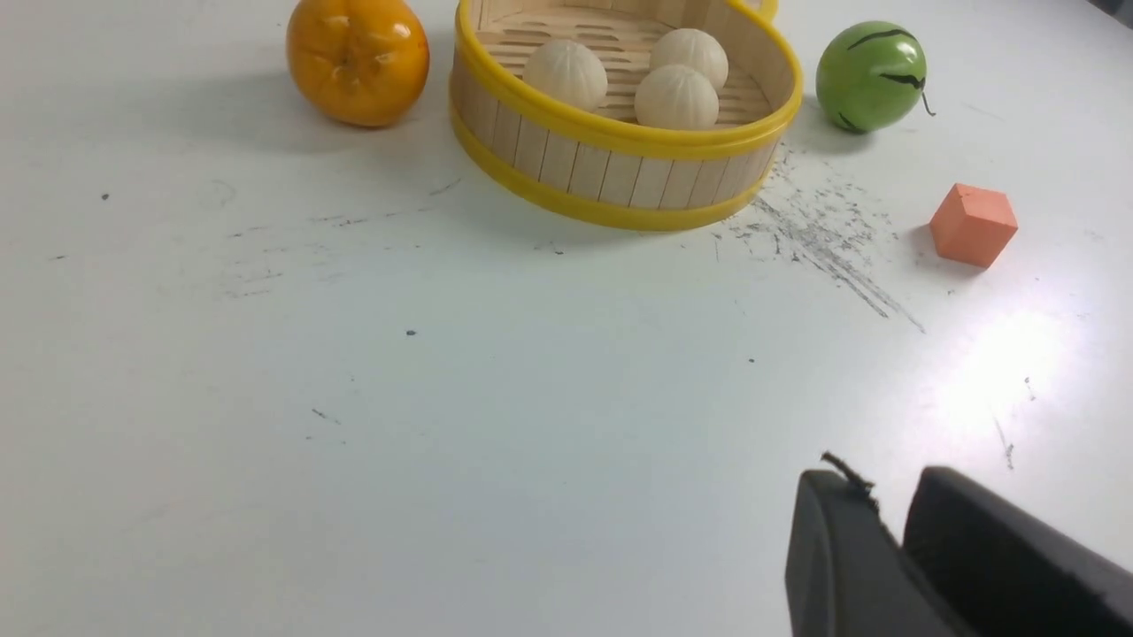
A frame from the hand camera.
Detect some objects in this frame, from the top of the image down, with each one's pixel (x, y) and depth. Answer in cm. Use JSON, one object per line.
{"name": "white ball", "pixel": [697, 49], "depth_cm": 51.3}
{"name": "orange pumpkin", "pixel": [361, 63], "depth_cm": 44.9}
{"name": "white ball", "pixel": [566, 71], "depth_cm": 47.2}
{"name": "white ball", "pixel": [671, 96], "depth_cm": 47.8}
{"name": "yellow basket", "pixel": [604, 168], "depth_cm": 44.9}
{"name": "orange cube", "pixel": [973, 226], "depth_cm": 49.8}

